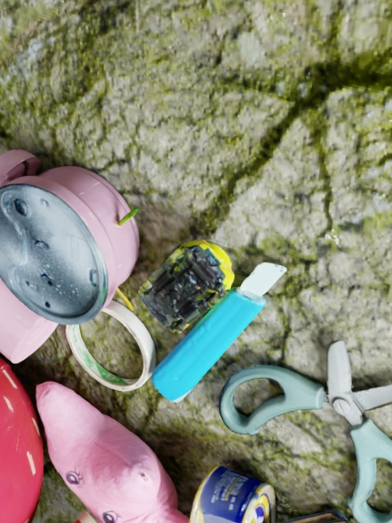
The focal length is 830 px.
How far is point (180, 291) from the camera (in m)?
0.60
